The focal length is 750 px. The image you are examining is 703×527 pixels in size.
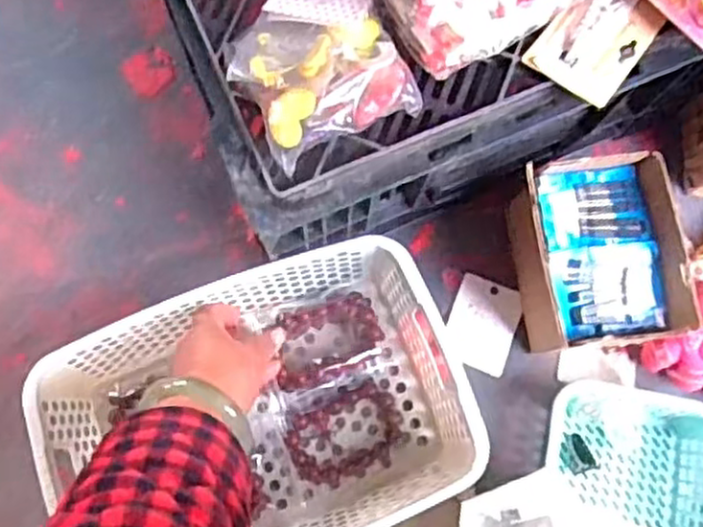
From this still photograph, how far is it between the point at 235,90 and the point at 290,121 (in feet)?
0.217

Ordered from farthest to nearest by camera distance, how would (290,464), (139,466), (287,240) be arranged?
(290,464)
(287,240)
(139,466)

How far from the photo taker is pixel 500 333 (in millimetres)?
631

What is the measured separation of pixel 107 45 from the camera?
0.691 metres

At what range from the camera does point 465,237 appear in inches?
25.29

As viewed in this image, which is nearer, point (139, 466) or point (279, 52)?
point (139, 466)

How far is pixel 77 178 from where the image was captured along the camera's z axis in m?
0.655

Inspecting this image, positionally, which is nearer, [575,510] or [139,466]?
[139,466]

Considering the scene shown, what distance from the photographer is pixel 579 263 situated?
1.740ft

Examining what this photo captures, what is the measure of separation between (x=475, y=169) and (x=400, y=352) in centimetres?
16.4

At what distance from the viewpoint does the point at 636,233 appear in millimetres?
543

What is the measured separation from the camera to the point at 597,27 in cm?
48.7

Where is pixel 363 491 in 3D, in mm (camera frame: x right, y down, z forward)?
(10, 180, 596)

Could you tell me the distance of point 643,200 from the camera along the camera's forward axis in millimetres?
546

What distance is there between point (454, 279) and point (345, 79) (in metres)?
0.259

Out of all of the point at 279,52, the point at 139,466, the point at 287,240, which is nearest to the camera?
the point at 139,466

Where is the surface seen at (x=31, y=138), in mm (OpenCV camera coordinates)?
(-288, -113, 662)

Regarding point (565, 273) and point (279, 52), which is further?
point (565, 273)

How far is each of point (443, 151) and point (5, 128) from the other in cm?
41.4

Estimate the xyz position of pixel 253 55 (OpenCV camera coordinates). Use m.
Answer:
(-0.059, -0.127, 0.447)

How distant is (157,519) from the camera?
33.9 cm

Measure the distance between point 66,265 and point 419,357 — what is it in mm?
307

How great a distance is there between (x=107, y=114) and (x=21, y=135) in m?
0.078
